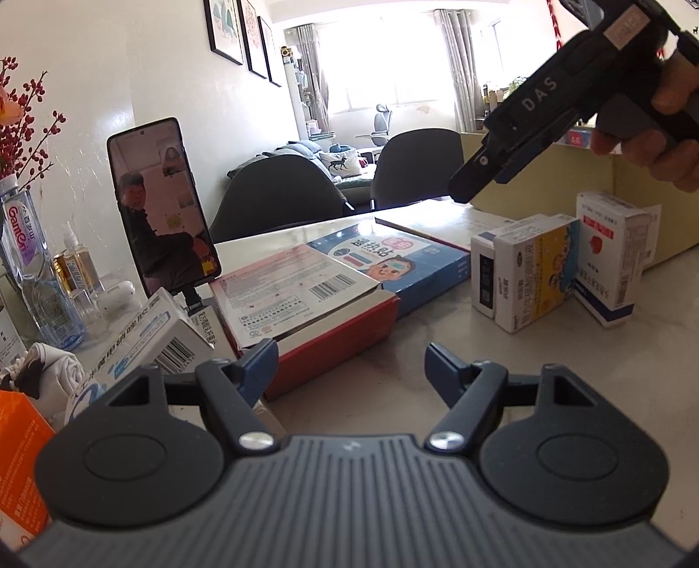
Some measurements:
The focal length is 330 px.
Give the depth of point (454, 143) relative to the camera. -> Point (454, 143) sits about 3.4 feet away.
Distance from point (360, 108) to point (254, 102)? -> My estimate is 9.2 feet.
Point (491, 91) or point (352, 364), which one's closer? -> Point (352, 364), by the look of it.
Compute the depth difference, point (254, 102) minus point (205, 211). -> It's 2.8 feet deeper.
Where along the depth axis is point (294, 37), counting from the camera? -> The camera is 12.1 feet from point (294, 37).
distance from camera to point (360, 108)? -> Somewhere near 14.2 feet.
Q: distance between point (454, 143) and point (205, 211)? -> They're about 3.0 feet apart.
